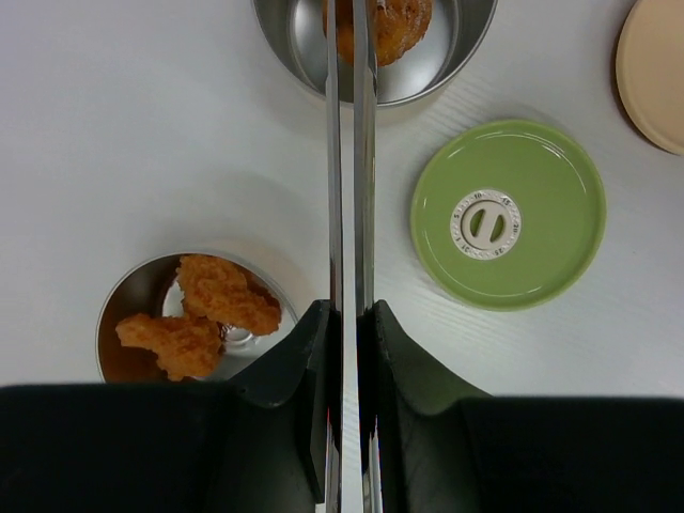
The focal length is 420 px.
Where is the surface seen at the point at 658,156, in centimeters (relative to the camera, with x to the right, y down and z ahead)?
(18.9, -6.1, 25.0)

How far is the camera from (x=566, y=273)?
25.6 centimetres

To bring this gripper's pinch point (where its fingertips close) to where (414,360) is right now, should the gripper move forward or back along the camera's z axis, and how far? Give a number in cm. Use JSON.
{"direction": "back", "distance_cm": 5.8}

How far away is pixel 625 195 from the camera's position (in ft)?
0.835

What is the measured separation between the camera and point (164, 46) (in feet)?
0.839

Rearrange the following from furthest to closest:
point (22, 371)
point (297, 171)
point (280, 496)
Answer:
point (22, 371) > point (297, 171) > point (280, 496)

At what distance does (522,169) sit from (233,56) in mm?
188

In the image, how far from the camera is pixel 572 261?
255 mm

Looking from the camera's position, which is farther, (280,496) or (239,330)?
(239,330)

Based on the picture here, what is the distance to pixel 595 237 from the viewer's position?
24.8 cm

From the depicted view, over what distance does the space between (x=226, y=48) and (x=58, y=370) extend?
0.820ft

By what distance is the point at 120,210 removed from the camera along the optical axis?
27.4cm

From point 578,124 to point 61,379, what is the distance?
386 millimetres

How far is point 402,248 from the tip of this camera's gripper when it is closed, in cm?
12.5

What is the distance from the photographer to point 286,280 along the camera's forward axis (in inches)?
10.72

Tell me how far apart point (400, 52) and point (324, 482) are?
168 mm

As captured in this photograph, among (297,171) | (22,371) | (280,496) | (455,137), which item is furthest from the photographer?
(22,371)

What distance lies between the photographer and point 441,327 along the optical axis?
27.4 cm

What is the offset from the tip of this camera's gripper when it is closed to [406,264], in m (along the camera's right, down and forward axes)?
(0.037, -0.014, 0.120)

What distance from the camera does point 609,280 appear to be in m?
0.263

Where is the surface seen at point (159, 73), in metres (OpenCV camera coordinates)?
(-0.117, -0.115, 0.258)

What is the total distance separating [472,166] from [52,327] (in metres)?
0.302

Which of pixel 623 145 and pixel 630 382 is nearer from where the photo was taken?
pixel 623 145

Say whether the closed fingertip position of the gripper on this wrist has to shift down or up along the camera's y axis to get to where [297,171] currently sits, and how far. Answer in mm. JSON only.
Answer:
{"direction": "up", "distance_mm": 73}

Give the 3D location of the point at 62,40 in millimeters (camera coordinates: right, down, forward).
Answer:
(-179, -136, 259)

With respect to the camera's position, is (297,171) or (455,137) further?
(297,171)

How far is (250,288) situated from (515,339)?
17.4 centimetres
